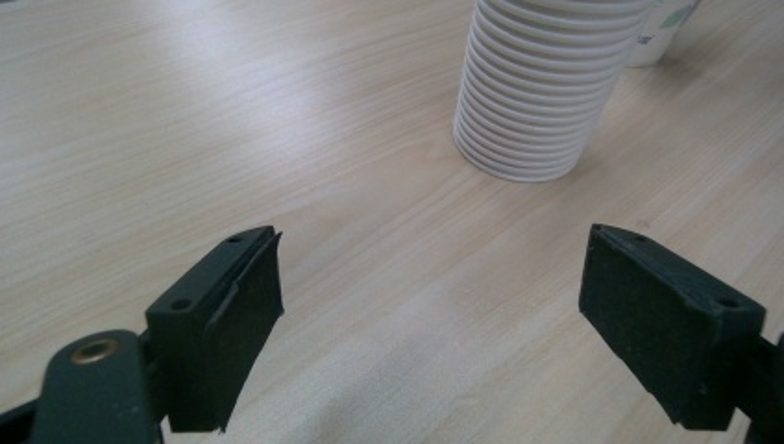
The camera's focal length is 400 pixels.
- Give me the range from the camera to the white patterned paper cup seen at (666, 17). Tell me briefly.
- About 265 mm from the camera.
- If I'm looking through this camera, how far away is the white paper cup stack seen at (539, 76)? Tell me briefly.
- Estimated at 167 mm.
